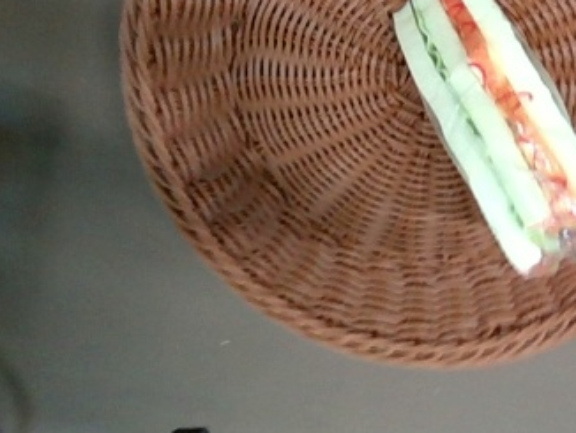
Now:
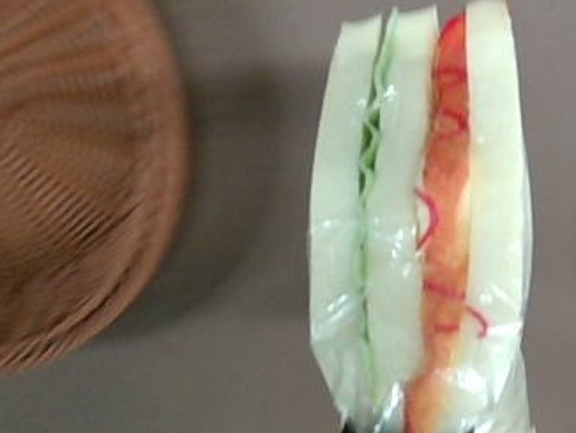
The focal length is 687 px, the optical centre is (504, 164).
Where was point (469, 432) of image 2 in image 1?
moved
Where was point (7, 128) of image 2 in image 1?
hidden
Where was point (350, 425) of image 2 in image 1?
on the gripper
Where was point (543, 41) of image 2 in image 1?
out of view
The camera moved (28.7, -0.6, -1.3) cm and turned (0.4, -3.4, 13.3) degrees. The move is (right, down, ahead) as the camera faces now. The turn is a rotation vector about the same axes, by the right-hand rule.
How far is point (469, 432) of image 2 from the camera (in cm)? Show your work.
Match in image 1: it moved, so can't triangulate
Depth by eye ~ 12.5 cm
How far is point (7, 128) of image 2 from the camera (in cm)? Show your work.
Match in image 1: hidden, so can't triangulate
Depth by eye ~ 38.0 cm
